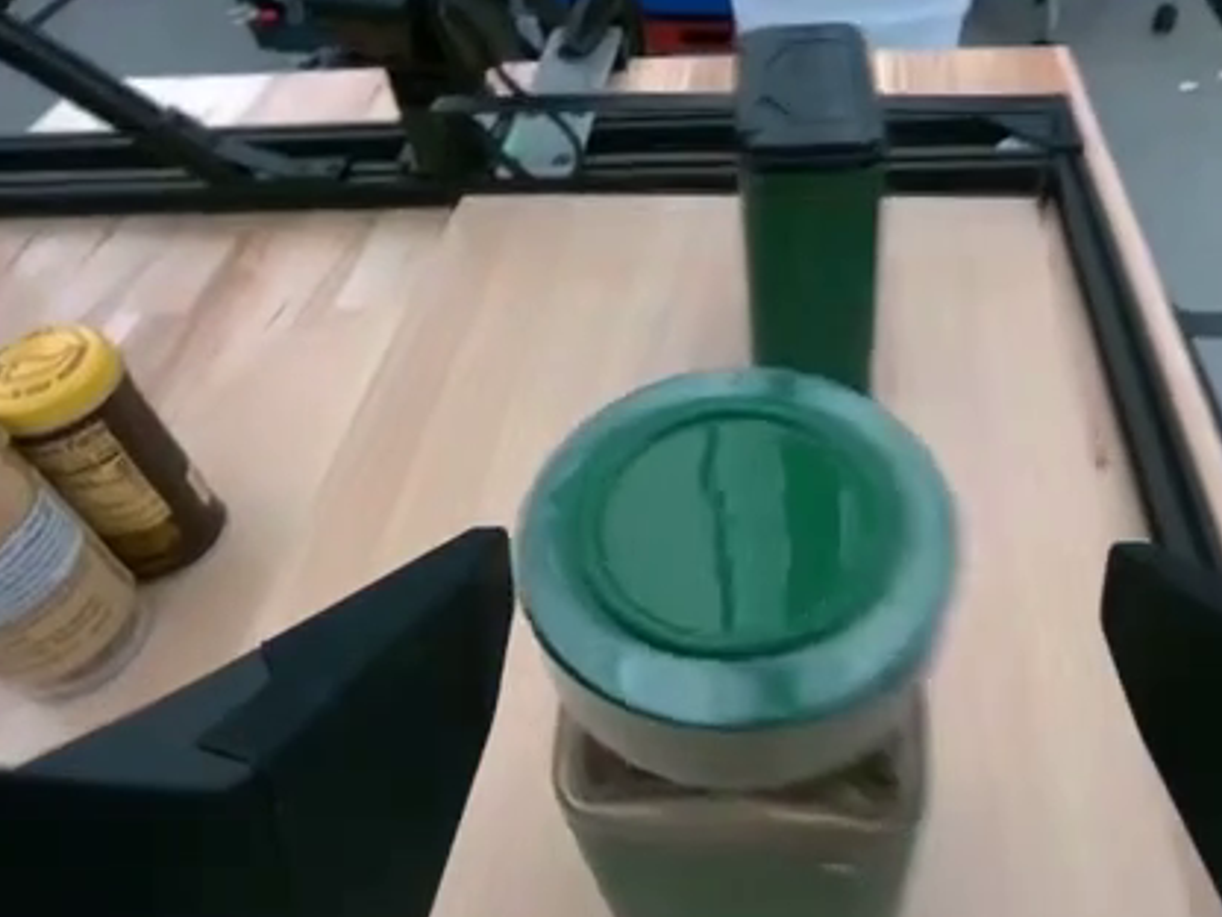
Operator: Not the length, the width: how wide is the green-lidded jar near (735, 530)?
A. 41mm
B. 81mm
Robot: A.
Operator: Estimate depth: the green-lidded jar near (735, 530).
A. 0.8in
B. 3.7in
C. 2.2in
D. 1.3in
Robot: B.
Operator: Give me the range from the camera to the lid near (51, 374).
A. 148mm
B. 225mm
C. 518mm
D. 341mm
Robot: D.
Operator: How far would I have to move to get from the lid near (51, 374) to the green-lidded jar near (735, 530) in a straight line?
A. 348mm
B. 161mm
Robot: A.
